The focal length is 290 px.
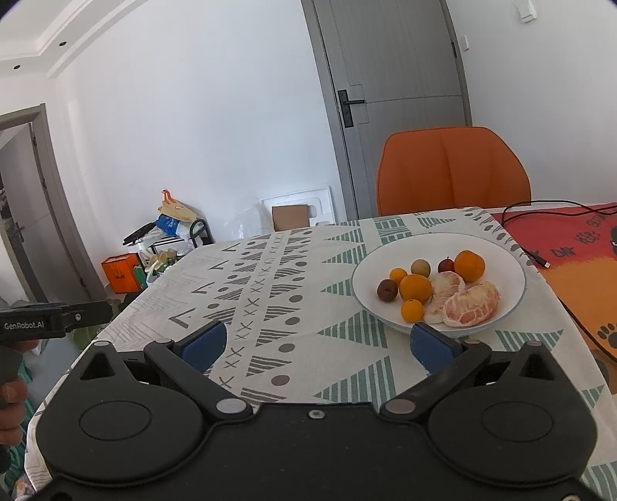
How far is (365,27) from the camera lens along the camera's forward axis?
4.178ft

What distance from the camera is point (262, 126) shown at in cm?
163.1

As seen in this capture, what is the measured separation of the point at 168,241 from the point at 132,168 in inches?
26.81

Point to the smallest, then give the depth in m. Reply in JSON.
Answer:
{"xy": [412, 310], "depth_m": 0.280}

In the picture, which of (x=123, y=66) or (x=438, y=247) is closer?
(x=438, y=247)

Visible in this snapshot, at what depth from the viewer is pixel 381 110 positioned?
1.501 meters

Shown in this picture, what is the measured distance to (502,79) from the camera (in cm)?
92.5

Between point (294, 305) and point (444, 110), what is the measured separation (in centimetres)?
161.6

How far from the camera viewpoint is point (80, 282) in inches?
84.74

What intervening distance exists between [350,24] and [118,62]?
1.738m

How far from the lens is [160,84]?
60.08 inches

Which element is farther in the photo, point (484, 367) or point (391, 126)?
point (391, 126)

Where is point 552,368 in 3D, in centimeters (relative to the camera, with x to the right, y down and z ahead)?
(6.9, 3.3, 5.8)

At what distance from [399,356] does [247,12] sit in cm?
197.4

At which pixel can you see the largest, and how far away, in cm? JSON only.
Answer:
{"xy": [469, 265], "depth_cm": 30.4}

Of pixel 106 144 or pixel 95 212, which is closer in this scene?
pixel 106 144

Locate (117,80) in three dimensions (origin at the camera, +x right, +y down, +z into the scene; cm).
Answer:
(-154.2, -134.3, 150.0)

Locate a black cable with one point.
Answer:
(540,204)

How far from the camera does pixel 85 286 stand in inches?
86.04

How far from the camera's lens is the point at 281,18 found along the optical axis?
1293mm
